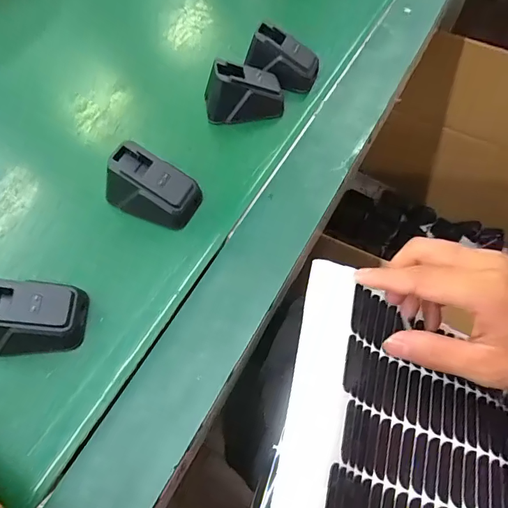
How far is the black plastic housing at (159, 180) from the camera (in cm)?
31.2
